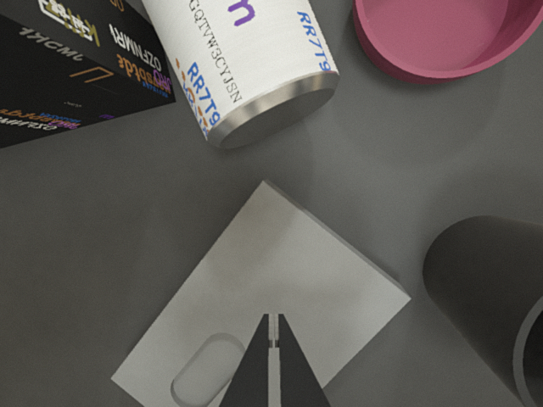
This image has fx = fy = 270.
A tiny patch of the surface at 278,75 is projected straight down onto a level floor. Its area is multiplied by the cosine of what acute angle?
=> 13 deg
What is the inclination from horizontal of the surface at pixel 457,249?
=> 88 deg
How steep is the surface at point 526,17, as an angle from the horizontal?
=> 85 deg
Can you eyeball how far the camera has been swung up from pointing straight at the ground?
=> 10 deg
